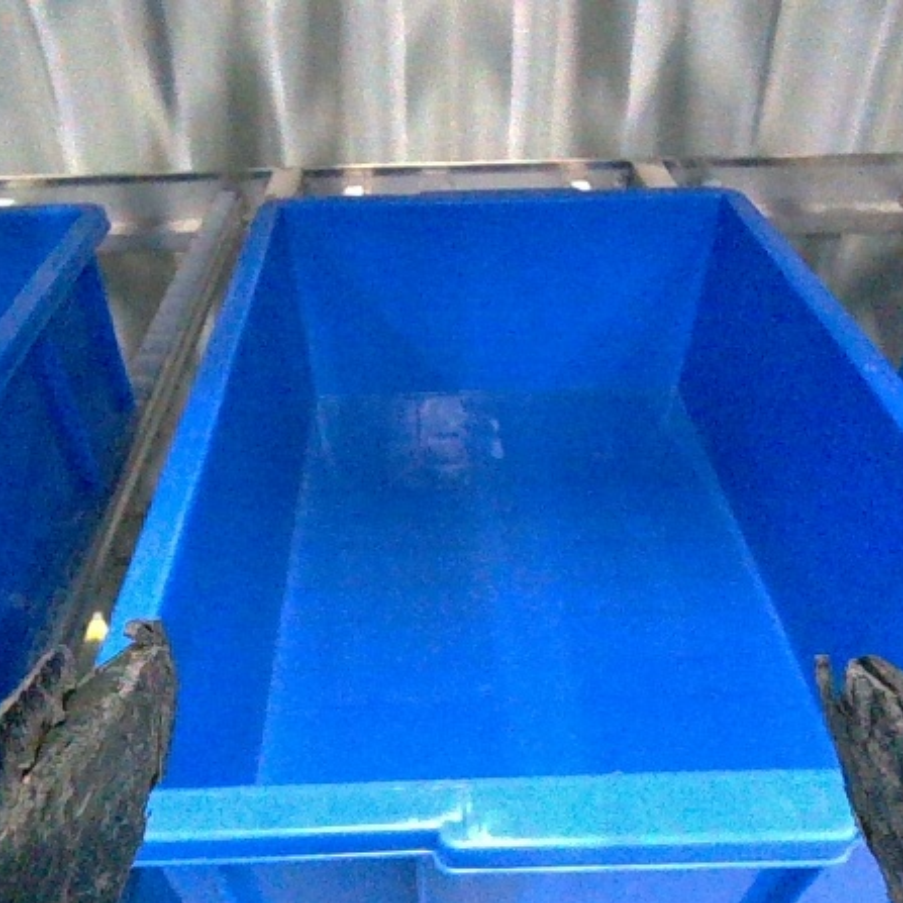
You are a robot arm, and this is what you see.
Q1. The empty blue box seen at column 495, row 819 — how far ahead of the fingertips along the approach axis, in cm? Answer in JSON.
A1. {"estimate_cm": 7.2}

